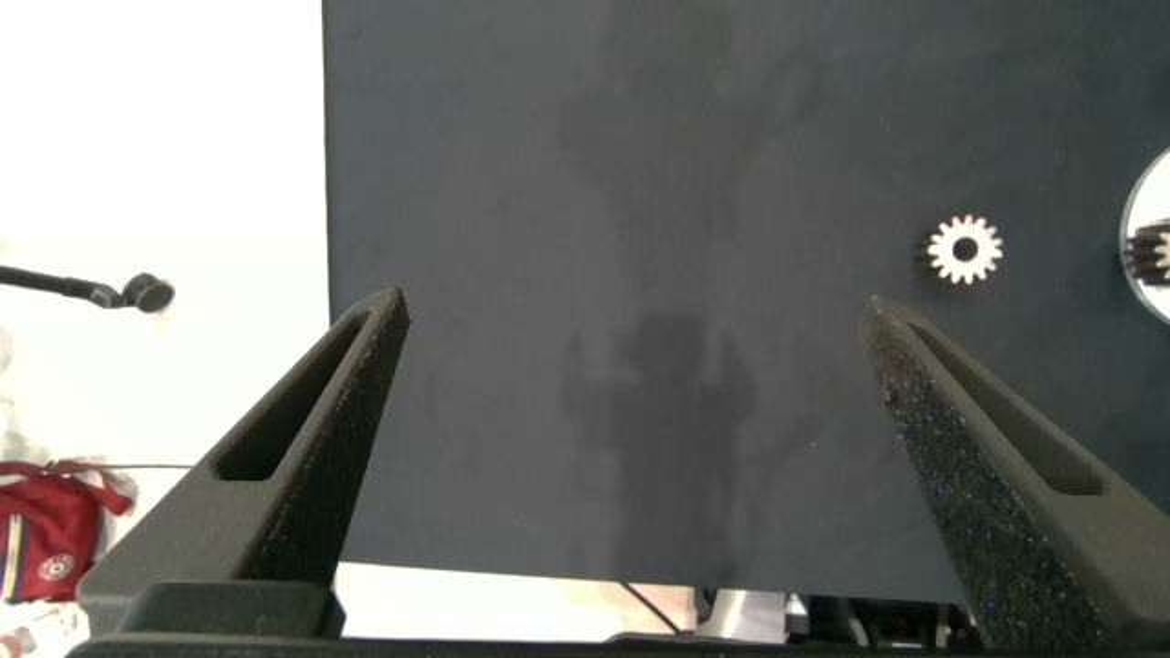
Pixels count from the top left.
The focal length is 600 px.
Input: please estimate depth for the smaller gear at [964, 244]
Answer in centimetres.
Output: 37.0 centimetres.
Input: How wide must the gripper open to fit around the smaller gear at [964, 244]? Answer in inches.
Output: roughly 1.5 inches
